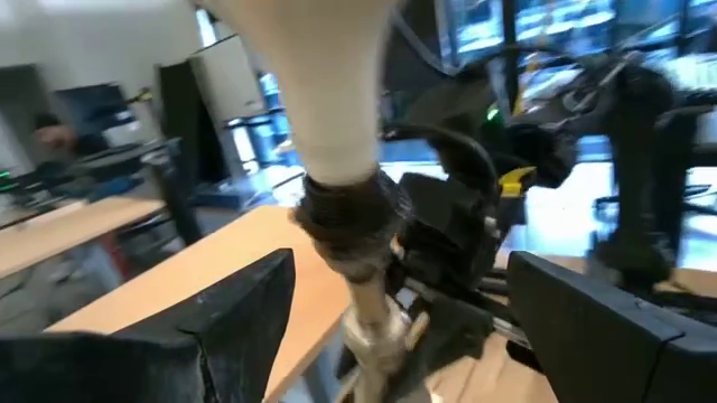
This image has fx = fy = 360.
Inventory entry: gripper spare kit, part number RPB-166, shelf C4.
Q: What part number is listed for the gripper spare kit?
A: The part number listed is RPB-166.
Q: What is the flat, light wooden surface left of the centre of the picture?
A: A tabletop.
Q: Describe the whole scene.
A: This is a blurry view of a bright indoor workspace with light wooden tabletops and large windows. A pale object with a dark band runs down the middle, close to the camera, with black gripper fingers at the lower edges. Black mechanical equipment with a small yellow part stands behind it.
Q: Can you see whether the spot at pixel column 370, row 289 or the spot at pixel column 648, row 297 is farther from the camera?
A: The spot at pixel column 648, row 297
Q: What is the distance between the camera and the point at pixel column 347, row 213, in mm?
A: 148mm
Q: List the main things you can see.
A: Wooden tabletops, black gripper fingers, a pale object with a dark band, black machinery, large windows.
Q: Can you tell me which is farther away, the spot at pixel column 413, row 186 or the spot at pixel column 185, row 292?
A: The spot at pixel column 185, row 292
